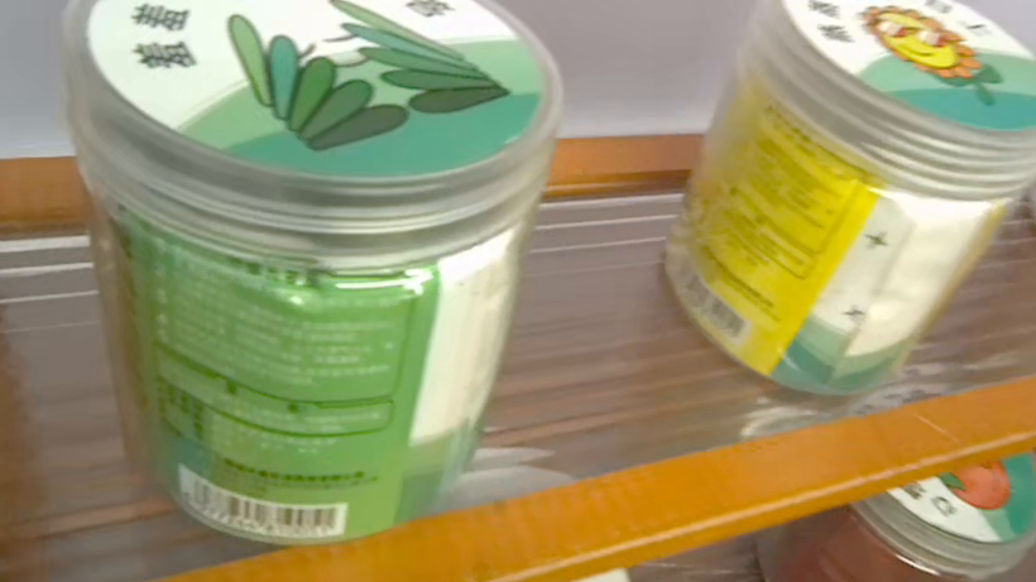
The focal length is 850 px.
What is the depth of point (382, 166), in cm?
13.7
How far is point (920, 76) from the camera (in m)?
0.21
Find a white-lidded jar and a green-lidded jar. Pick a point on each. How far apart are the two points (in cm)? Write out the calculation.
White-lidded jar: at (882, 138), depth ≈ 20.0 cm
Green-lidded jar: at (310, 101), depth ≈ 14.5 cm
Gap in the image plane ≈ 11.8 cm
Depth gap = 20.0 − 14.5 = 5.5 cm
Straight-line distance = √(gap in the image plane² + depth gap²) = √(11.8² + 5.5²) = 13.0 cm
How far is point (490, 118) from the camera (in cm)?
15.2
